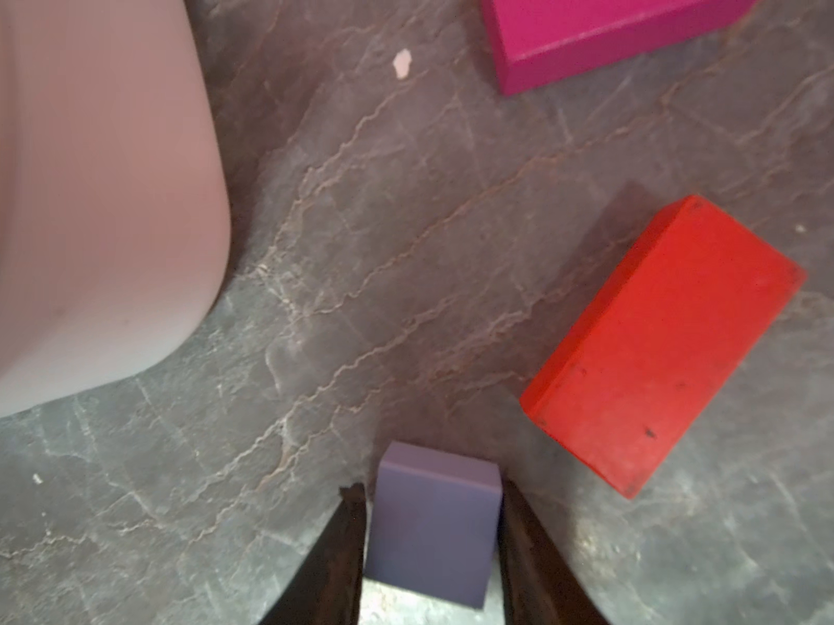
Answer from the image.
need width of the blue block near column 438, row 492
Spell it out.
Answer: three centimetres
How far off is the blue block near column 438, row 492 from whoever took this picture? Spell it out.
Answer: eight centimetres
